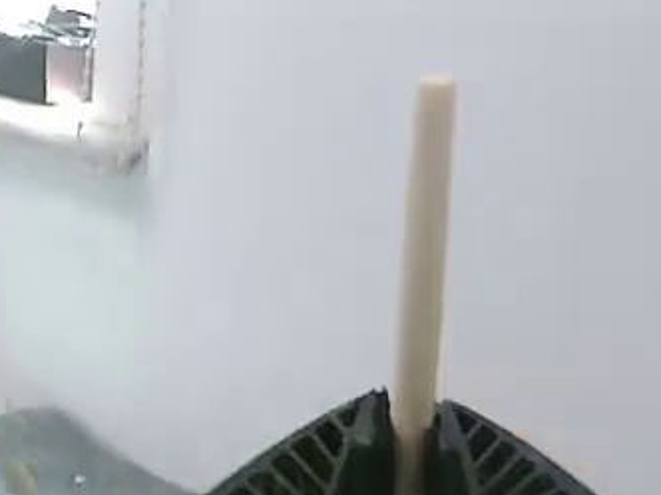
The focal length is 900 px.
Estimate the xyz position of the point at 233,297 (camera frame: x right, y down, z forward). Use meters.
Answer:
(-0.070, 0.036, 0.675)

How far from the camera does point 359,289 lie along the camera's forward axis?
0.608 meters

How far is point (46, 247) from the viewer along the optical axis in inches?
30.71

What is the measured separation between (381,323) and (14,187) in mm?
353

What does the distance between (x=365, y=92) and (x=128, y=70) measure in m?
0.197

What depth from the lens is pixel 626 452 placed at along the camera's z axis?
20.76 inches

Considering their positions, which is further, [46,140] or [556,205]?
[46,140]

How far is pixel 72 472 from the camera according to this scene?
0.731 m

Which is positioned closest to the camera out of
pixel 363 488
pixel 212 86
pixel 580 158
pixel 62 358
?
pixel 363 488

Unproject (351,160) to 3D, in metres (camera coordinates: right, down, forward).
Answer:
(0.013, -0.056, 0.583)

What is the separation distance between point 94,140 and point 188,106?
90mm

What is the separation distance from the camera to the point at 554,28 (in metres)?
0.484

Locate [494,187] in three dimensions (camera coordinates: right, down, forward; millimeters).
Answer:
(97, -36, 531)

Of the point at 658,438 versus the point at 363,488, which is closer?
the point at 363,488

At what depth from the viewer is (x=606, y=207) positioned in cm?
49.5

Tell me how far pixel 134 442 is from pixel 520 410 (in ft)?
1.180

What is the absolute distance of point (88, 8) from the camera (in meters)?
0.714

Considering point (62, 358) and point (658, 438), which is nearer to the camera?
point (658, 438)

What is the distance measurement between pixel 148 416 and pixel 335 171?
0.294 meters

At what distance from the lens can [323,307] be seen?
2.069 ft

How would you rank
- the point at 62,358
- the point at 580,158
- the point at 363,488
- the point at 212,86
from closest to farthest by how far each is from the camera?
the point at 363,488 → the point at 580,158 → the point at 212,86 → the point at 62,358

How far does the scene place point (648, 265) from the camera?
19.25 inches

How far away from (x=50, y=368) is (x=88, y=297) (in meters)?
0.096
